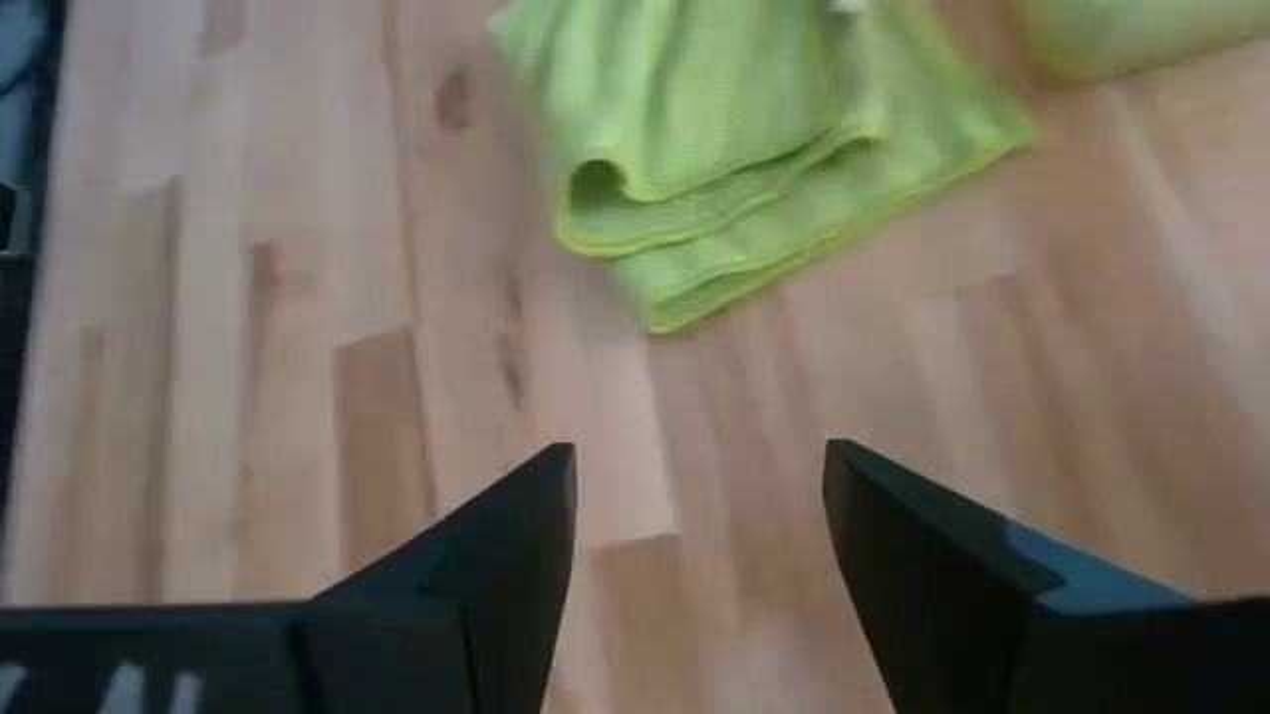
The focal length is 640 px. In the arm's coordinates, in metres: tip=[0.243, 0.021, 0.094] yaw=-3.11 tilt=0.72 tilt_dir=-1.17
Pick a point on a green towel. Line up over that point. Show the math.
Green towel: pixel (757, 121)
Where the gripper would land: (778, 511)
Offset right in the picture ≈ 0.001 m
Offset up in the picture ≈ 0.141 m
Picture right, in the arm's axes = (cos(yaw), sin(yaw)) = (cos(-3.11), sin(-3.11)) = (-1.000, -0.032)
Picture up, in the arm's axes = (-sin(yaw), cos(yaw)) = (0.032, -1.000)
Move = offset right · picture right + offset up · picture up = 0.001 · (-1.000, -0.032) + 0.141 · (0.032, -1.000) = (0.004, -0.141) m
Goal = tip + move = (0.243, 0.021) + (0.004, -0.141) = (0.247, -0.120) m
Length of the move = √(0.004² + (-0.141)²) = 0.141 m
Lined up before moving (within 0.02 m)? 0.141 ≥ 0.02, so no
